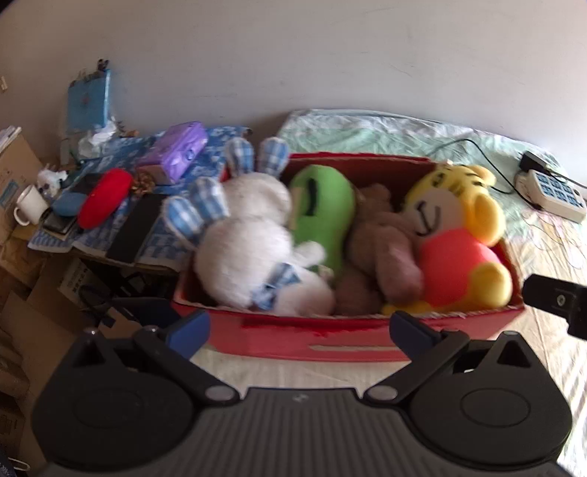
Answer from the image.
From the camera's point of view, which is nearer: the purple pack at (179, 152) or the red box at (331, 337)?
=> The red box
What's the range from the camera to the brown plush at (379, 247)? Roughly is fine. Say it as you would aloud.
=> Twenty-four centimetres
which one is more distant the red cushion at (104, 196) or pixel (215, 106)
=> Pixel (215, 106)
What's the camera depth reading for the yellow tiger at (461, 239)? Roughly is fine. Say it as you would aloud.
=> Twenty-one centimetres
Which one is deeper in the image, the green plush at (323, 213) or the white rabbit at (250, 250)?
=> The green plush
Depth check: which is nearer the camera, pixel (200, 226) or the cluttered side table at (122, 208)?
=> Pixel (200, 226)
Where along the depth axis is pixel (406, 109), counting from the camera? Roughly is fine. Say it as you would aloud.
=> Fifty-eight centimetres
